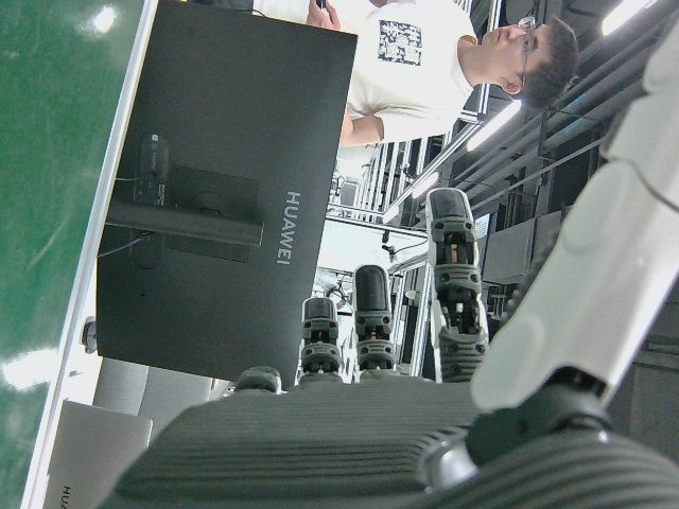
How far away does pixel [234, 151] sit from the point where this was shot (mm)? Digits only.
666

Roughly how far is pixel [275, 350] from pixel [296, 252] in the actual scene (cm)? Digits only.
16.1

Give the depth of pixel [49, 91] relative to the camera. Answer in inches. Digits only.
7.6

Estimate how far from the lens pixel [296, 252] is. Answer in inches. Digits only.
27.9

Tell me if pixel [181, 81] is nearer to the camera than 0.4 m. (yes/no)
no

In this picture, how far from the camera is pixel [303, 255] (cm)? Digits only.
71.1

